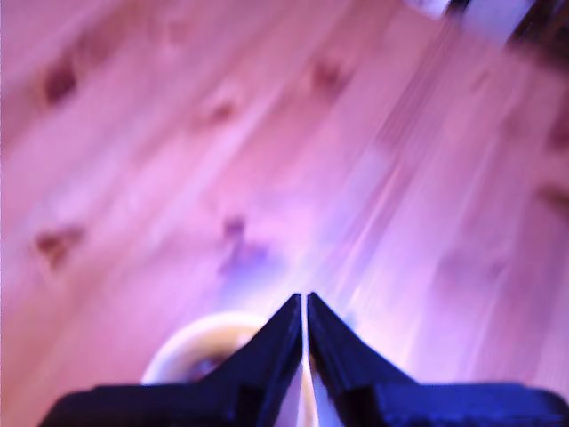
Would the point at [151, 254] be more than 10 cm from the camera in this shot? Write 1 for yes and 0 for no. 1
Would the point at [284, 86] be more than 20 cm from the camera in this shot? Write 1 for yes and 0 for no. 1
Would the point at [36, 149] be more than 69 cm from the camera in this shot? Write 1 for yes and 0 for no. 0
Would the point at [319, 287] be more than 40 cm from the camera in this shot? Write 1 for yes and 0 for no. 0
Would the point at [457, 209] be more than 60 cm from the camera in this shot? Write 1 for yes and 0 for no. 0
